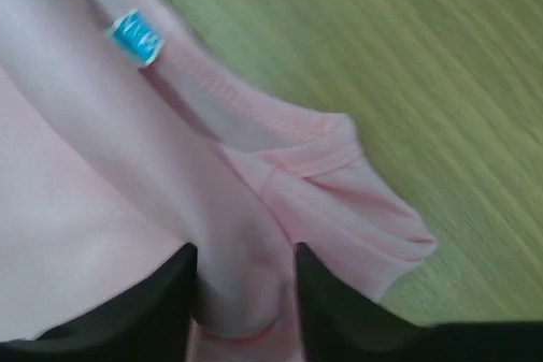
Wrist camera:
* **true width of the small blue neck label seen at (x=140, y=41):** 0.6 inches
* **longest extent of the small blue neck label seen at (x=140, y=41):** 0.9 inches
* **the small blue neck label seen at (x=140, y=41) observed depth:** 6.4 inches
